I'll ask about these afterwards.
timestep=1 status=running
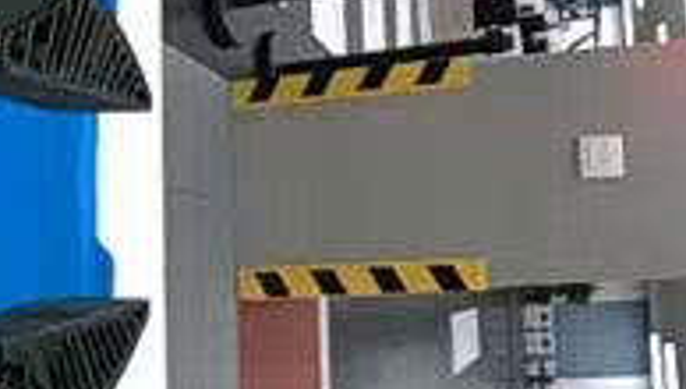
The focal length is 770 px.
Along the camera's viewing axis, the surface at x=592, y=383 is 13.18 m out.
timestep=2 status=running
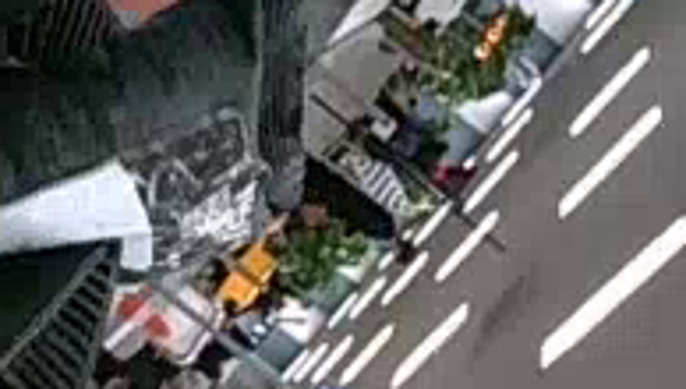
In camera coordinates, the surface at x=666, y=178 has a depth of 5.18 m.
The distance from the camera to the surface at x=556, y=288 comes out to 5.66 m.
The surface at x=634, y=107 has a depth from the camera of 7.27 m.
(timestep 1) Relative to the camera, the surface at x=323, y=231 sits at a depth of 2.41 m.
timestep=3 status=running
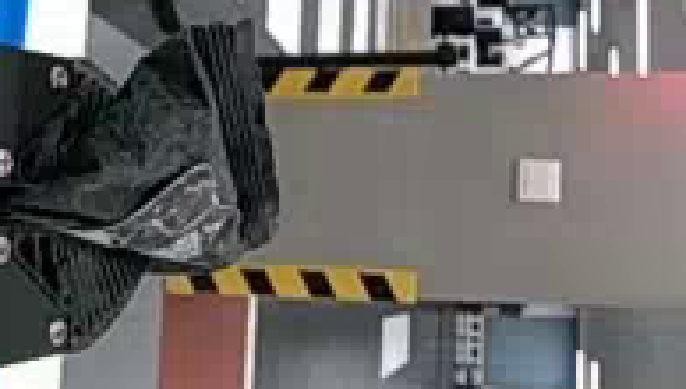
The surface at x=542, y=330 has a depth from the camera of 13.46 m.
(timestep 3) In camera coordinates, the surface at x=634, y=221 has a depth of 2.17 m.
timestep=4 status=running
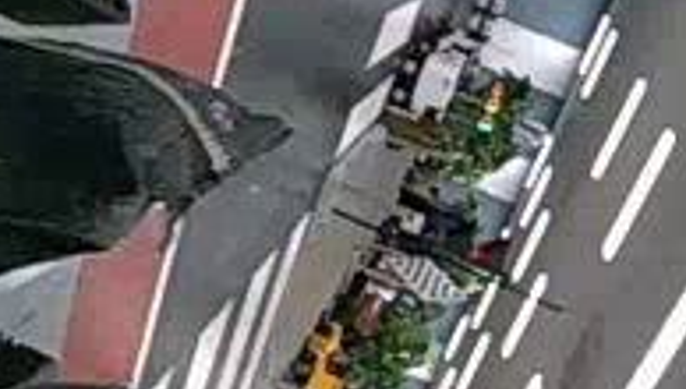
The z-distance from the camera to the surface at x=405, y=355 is 11.31 m.
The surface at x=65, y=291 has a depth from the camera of 2.79 m.
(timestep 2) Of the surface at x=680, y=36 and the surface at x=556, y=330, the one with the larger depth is the surface at x=680, y=36.
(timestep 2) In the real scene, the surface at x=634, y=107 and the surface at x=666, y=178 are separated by 2.29 m, point to point.
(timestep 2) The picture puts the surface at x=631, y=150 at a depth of 6.38 m.
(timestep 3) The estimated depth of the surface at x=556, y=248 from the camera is 2.20 m.
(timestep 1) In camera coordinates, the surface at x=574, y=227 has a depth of 2.19 m.
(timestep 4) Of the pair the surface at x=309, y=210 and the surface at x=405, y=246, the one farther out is the surface at x=405, y=246.
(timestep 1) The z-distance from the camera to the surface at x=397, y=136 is 2.38 m.
